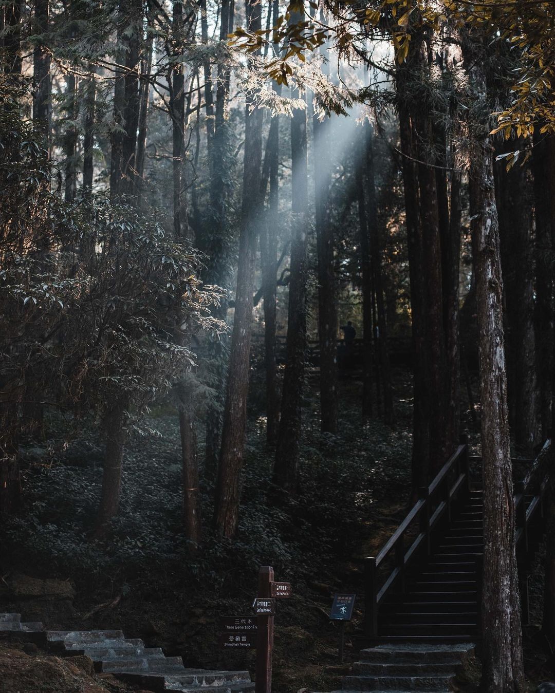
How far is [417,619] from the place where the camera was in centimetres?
992

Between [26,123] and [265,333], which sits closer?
[26,123]

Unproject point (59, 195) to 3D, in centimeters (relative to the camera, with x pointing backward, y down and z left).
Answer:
(-978, -209, 302)

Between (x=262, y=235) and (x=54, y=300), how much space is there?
40.6ft

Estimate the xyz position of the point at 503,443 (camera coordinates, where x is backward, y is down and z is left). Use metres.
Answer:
(-8.71, 1.20, -2.79)

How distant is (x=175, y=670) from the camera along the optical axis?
28.0 ft

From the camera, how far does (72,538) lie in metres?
11.8

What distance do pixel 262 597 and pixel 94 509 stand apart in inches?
261

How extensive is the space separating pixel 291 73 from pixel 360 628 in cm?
974

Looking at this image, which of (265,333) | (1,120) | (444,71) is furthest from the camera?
(265,333)

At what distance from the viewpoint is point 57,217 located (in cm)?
952

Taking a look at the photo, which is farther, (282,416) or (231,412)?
(282,416)

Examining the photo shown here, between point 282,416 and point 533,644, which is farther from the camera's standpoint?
point 282,416

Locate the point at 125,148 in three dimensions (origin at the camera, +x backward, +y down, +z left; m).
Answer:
(-14.13, -3.98, 3.06)

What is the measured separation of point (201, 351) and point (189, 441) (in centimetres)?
302

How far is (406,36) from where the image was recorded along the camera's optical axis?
6.30 m

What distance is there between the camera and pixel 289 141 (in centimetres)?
2927

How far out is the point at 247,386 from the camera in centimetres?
1384

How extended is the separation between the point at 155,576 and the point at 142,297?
15.4 feet

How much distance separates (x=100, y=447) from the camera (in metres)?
15.7

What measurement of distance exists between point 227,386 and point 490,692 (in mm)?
7545

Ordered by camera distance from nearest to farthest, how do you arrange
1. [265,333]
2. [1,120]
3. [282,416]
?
[1,120], [282,416], [265,333]

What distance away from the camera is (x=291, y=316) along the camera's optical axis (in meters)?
17.7
